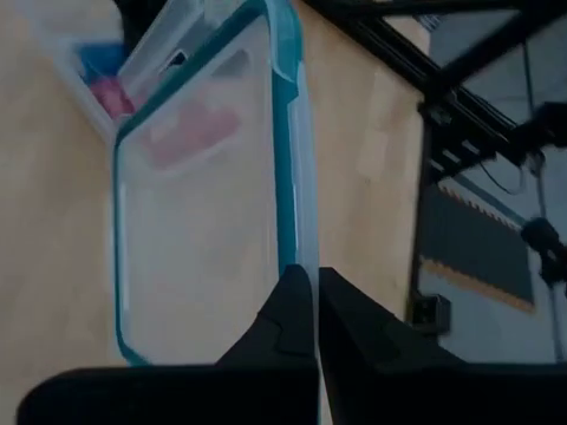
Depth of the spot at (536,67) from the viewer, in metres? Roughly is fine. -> It's 3.14 m away.
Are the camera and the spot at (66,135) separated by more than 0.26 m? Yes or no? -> Yes.
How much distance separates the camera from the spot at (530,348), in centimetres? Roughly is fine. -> Close to 194 cm.
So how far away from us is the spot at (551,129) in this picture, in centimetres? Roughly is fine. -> Looks like 72 cm.
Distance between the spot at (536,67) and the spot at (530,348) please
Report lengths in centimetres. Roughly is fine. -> 239 cm
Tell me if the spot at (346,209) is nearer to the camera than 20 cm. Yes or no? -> No.
